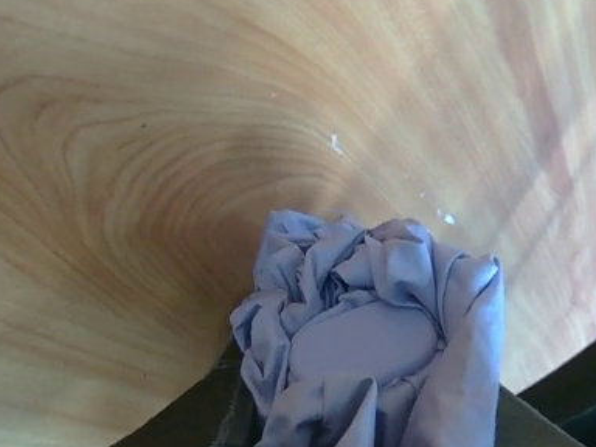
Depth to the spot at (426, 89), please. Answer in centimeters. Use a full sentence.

Along the camera's viewing axis, the spot at (426, 89) is 18 centimeters out.

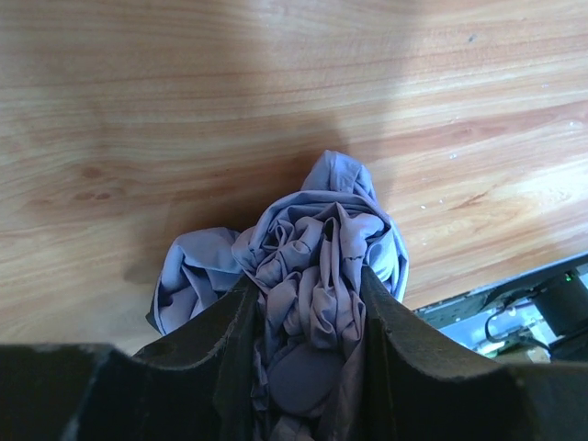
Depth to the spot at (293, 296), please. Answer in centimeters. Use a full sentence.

Along the camera's viewing axis, the spot at (293, 296) is 11 centimeters out.

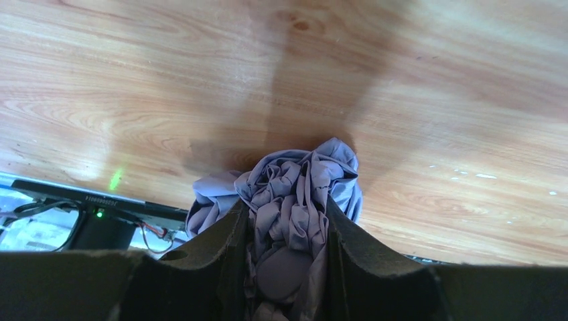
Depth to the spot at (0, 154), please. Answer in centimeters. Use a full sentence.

Along the camera's viewing axis, the spot at (0, 154) is 25 centimeters out.

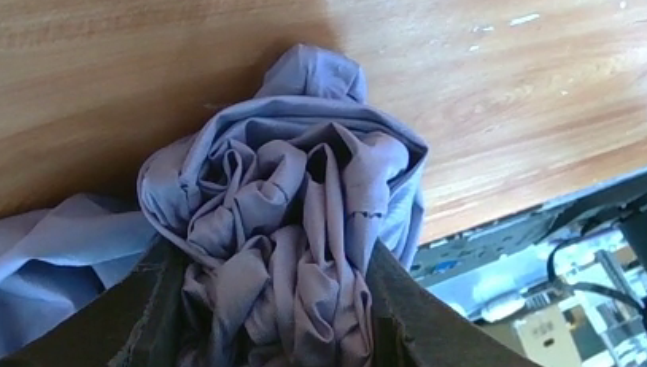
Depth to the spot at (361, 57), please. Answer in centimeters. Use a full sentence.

Along the camera's viewing axis, the spot at (361, 57) is 15 centimeters out.

